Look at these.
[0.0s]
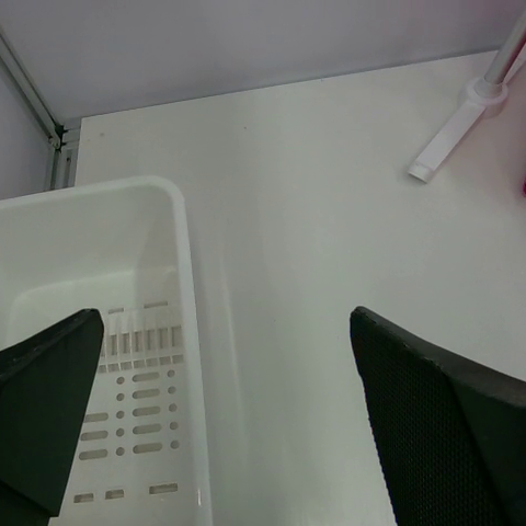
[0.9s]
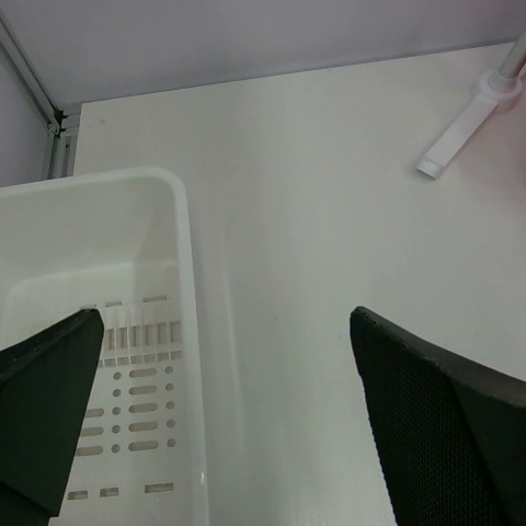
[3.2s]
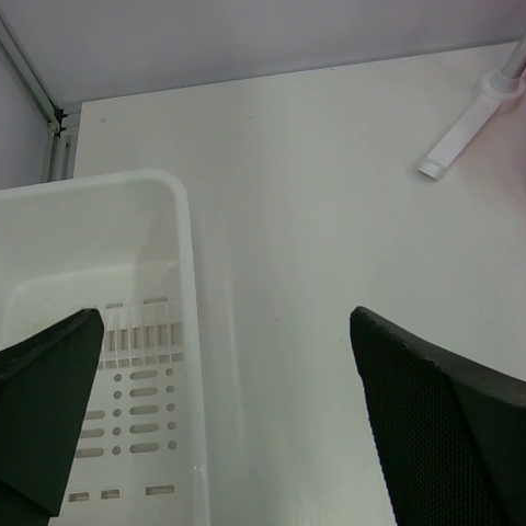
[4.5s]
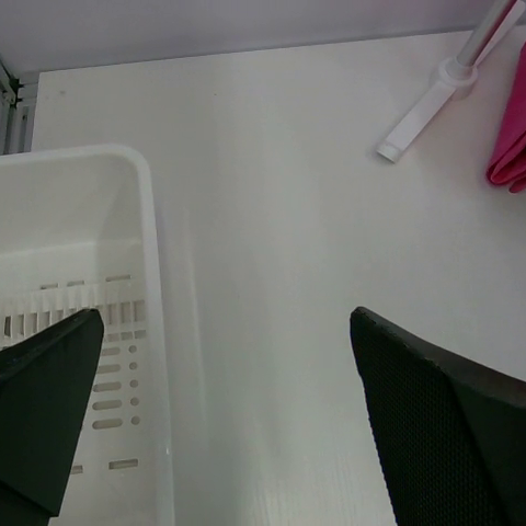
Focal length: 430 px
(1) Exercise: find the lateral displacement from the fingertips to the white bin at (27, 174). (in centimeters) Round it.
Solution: left by 18cm
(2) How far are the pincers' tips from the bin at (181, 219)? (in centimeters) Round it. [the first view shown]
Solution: about 25cm
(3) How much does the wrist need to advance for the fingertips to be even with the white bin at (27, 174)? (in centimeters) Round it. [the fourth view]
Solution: about 24cm
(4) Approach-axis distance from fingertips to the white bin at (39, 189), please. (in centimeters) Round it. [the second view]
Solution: about 23cm
